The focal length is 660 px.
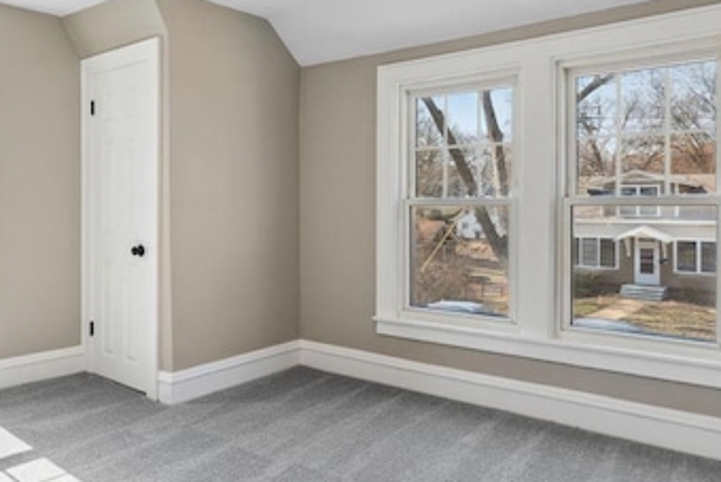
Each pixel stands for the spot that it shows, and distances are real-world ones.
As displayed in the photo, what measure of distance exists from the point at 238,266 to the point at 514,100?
196 cm

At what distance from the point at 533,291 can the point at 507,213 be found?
0.48m

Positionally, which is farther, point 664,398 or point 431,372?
point 431,372

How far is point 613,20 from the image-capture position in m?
3.63

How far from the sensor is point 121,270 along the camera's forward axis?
4.03 metres

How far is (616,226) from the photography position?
3.77 metres

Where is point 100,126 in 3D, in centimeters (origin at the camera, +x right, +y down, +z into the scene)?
(-172, -76, 409)

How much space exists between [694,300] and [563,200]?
771 mm

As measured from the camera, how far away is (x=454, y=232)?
4296mm

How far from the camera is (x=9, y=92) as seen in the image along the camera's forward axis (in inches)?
146

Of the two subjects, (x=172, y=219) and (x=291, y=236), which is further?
(x=291, y=236)

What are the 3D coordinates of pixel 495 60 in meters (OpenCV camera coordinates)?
(0.75, -1.05, 3.95)

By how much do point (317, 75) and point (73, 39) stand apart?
1700 mm

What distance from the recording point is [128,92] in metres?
3.89

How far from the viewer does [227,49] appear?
13.3 ft

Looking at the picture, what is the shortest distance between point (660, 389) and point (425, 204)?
159 centimetres

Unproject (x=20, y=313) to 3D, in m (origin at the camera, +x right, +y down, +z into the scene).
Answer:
(-2.15, 0.46, 3.87)

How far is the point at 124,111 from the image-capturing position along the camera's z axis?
3.93 m

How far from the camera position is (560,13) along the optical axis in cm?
374

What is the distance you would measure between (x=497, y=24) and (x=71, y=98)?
107 inches
